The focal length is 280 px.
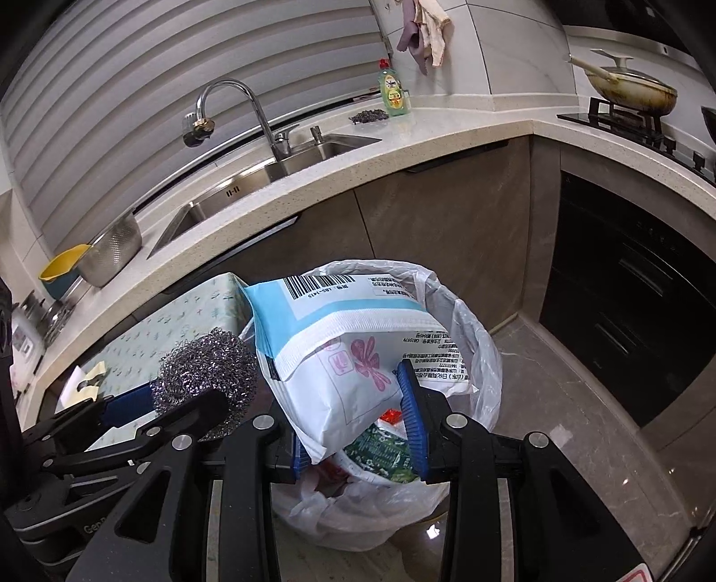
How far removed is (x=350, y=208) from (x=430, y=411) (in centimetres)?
45.1

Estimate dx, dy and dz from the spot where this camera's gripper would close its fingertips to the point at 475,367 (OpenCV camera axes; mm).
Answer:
(90, 16, 72)

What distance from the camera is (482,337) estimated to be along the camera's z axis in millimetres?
205

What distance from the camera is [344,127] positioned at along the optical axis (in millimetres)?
838

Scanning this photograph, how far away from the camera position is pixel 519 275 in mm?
825

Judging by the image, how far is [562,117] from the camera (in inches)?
17.75

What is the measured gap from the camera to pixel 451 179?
52.4 cm

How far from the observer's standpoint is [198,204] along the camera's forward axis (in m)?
0.76

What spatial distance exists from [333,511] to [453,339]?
0.18 metres

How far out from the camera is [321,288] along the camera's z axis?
10.8cm

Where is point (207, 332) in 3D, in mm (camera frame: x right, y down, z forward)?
(-195, 40, 316)

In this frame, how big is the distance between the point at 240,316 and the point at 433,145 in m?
0.45

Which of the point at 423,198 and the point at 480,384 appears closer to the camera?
the point at 480,384

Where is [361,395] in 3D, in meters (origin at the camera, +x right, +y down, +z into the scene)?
(0.001, 0.032, 0.090)

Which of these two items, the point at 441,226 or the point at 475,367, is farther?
the point at 441,226

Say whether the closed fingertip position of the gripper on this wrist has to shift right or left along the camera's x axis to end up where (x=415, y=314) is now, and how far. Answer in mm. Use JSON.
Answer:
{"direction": "right", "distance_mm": 21}

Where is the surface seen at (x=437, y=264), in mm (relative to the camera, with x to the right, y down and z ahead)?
(189, -87, 648)

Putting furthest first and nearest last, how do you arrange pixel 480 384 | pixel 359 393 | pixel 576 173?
pixel 576 173
pixel 480 384
pixel 359 393

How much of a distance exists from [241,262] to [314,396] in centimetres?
43.6

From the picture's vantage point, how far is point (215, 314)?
13.41 inches

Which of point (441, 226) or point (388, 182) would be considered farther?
point (441, 226)

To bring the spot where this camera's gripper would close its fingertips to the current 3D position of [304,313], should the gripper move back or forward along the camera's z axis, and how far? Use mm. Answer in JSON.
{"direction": "back", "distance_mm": 32}

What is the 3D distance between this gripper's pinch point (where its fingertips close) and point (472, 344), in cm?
13.1

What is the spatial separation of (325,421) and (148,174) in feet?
3.66

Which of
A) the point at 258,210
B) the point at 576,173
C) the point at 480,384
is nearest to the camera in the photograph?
the point at 480,384

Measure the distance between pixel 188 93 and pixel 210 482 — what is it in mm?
1096

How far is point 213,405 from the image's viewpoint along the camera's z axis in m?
0.12
